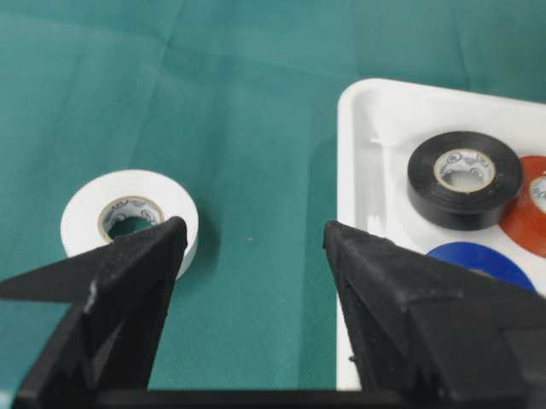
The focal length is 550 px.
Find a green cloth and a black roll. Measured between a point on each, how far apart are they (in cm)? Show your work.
Green cloth: at (209, 94), depth: about 40.9 cm
Black roll: at (469, 209), depth: about 33.6 cm
Gap across the image: about 18.6 cm
Depth gap = 40.9 - 33.6 = 7.3 cm
Straight-line distance = sqrt(gap across the image^2 + depth gap^2) = sqrt(18.6^2 + 7.3^2) = 20.0 cm
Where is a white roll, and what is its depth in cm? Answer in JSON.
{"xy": [116, 196], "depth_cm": 32.5}
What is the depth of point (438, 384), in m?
0.081
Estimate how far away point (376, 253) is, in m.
0.117
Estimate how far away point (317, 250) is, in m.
0.342
